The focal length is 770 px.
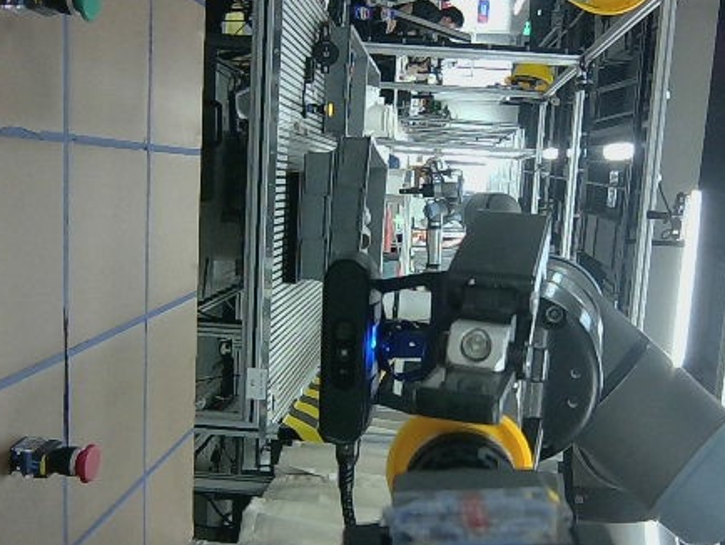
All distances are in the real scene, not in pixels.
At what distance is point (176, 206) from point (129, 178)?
18.8cm

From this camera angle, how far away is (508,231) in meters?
0.259

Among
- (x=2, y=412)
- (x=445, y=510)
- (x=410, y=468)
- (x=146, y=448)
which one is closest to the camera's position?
(x=445, y=510)

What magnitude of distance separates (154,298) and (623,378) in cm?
87.1

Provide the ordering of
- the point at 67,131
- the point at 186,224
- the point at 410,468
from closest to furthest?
the point at 410,468 → the point at 67,131 → the point at 186,224

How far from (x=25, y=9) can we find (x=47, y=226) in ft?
0.719

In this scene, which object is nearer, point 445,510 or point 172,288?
point 445,510

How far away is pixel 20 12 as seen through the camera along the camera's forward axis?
2.498 ft

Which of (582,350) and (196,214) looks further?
(196,214)

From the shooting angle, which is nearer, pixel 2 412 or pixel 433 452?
pixel 433 452

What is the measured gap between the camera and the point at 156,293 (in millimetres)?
1172

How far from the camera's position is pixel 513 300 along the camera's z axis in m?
0.230

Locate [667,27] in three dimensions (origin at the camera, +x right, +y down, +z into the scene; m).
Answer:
(0.809, -0.650, 2.024)

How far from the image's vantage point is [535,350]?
30.0 cm

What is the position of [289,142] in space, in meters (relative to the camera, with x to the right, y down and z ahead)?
(-0.191, -0.343, 2.078)

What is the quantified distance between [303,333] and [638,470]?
2068 mm

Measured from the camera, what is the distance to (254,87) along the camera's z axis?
192.6cm

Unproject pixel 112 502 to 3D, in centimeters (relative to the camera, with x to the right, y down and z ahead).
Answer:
(-33.4, 30.9, 105.7)

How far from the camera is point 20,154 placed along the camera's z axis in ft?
2.562

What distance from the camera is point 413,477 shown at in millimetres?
158

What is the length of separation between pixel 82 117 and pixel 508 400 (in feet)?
2.661

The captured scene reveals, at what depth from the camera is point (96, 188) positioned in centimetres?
94.9

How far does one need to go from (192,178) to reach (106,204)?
1.105 ft
